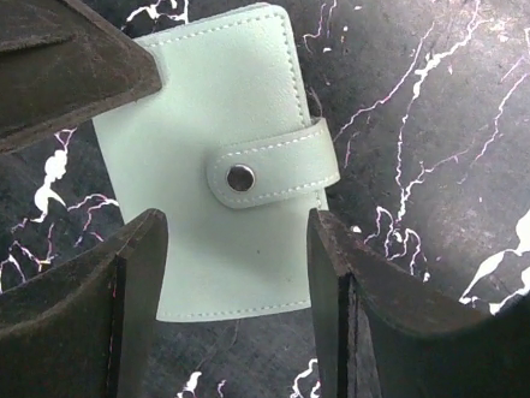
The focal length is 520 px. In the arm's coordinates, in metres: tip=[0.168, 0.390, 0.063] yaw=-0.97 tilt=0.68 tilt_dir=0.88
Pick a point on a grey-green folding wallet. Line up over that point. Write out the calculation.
Grey-green folding wallet: pixel (219, 150)
Where the gripper would land: (256, 190)
Offset right in the image: about -0.014 m
Offset up in the image: about 0.013 m
Image right, in the arm's axes = (cos(yaw), sin(yaw)) = (cos(-0.97), sin(-0.97)) = (0.565, -0.825)
Image up, in the arm's axes = (-sin(yaw), cos(yaw)) = (0.825, 0.565)
Move = offset right * image right + offset up * image up = -0.014 * (0.565, -0.825) + 0.013 * (0.825, 0.565) = (0.003, 0.019) m
Target = tip + move = (0.168, 0.390) + (0.003, 0.019) = (0.171, 0.409) m
Length of the move = sqrt(0.003^2 + 0.019^2) = 0.019 m
Lined up already (within 0.02 m)? 0.019 < 0.02, so yes
